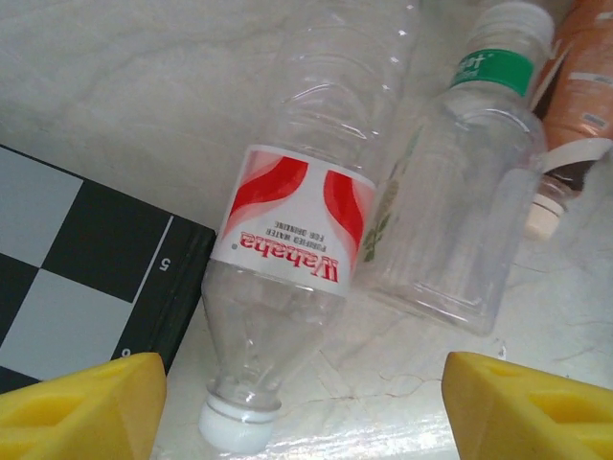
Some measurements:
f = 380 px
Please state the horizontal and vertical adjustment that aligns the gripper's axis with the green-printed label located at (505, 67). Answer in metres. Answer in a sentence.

Go 0.096 m to the right and 0.065 m up.

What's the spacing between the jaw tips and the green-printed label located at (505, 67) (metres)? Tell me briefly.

Looks like 0.170 m.

